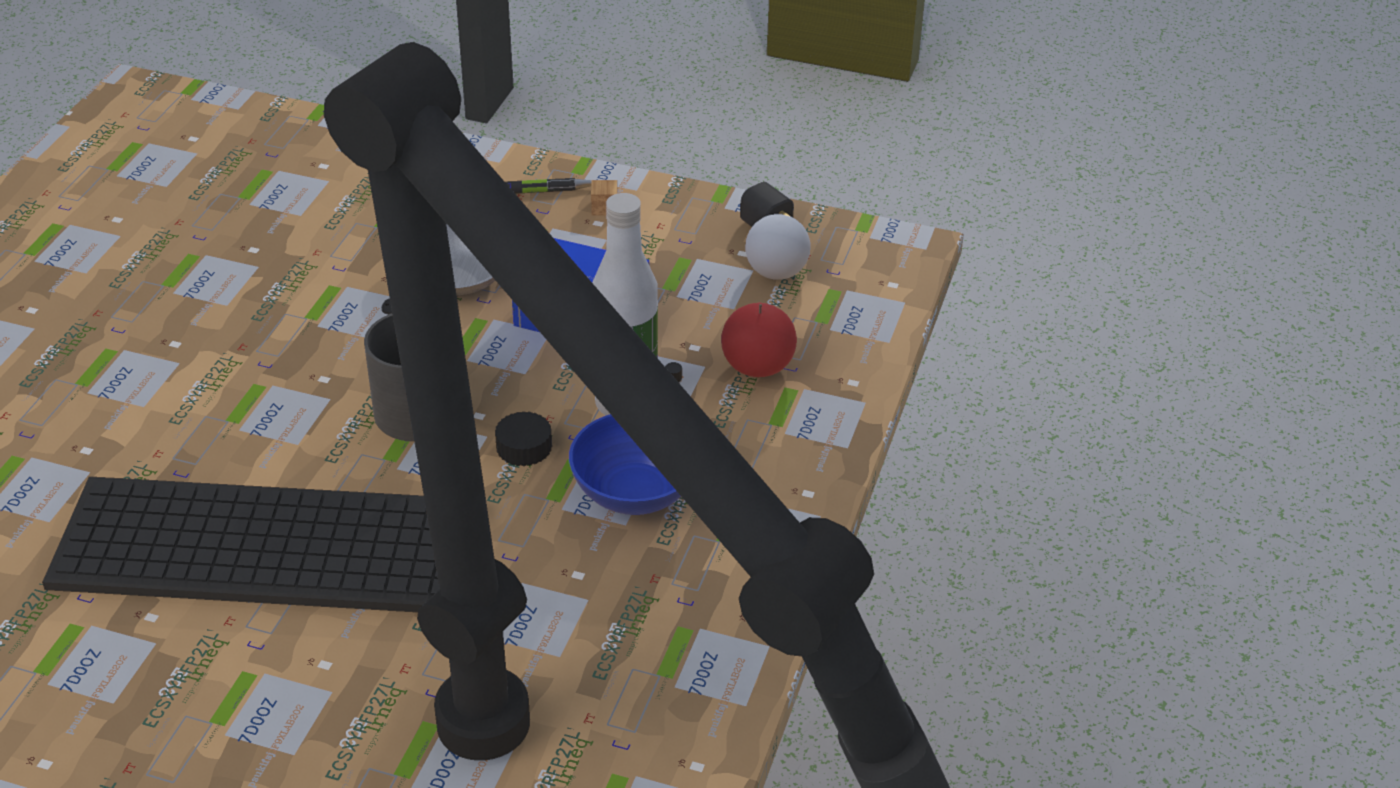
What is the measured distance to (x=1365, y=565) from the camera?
2.559 m

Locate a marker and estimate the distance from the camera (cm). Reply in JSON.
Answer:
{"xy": [548, 185], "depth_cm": 207.1}

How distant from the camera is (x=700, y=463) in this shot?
3.660 feet

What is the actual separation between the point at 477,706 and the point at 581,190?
0.762 m

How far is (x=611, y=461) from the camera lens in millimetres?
1751

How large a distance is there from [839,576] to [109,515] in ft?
2.714

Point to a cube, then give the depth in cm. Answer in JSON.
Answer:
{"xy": [601, 195], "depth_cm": 203.2}

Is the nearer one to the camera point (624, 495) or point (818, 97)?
point (624, 495)

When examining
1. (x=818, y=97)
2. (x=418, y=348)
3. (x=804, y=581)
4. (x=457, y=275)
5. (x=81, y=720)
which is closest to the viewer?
(x=804, y=581)

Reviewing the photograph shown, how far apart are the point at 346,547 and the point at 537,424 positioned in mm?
220

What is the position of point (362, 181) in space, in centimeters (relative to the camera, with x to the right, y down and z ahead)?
(-37.0, -23.3, 209.1)

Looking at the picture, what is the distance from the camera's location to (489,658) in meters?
1.449

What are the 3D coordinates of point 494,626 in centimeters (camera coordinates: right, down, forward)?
(-15.3, 17.3, 142.0)

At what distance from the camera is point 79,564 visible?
1639 mm

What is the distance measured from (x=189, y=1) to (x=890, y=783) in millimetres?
2849

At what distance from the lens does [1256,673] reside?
2415 mm

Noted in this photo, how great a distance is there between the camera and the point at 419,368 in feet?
4.145

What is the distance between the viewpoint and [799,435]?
1.794 m

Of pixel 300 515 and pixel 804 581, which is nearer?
pixel 804 581
